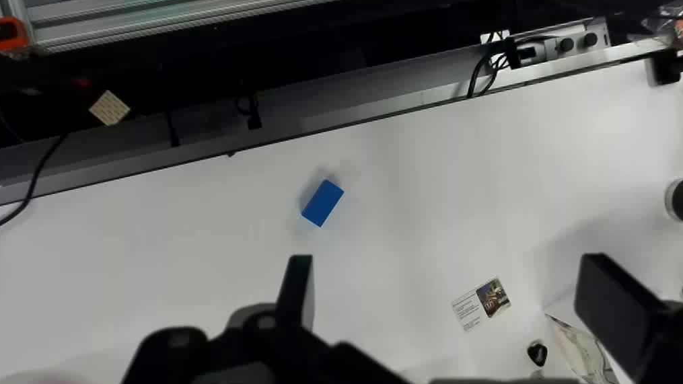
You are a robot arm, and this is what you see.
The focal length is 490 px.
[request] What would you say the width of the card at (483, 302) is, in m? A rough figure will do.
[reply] 0.05
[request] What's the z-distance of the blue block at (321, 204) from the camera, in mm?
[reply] 683
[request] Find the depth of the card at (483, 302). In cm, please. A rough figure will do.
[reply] 75
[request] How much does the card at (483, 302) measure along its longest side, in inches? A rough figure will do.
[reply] 3
